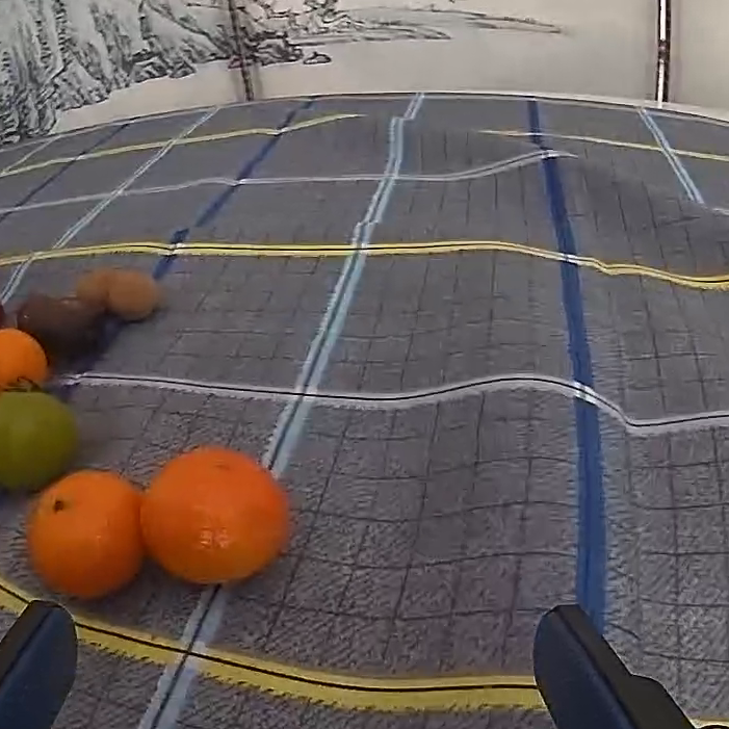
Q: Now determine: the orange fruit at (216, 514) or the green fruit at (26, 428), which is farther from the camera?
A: green fruit
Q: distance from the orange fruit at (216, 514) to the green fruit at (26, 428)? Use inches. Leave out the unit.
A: 3
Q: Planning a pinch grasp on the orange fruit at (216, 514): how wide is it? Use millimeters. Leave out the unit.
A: 39
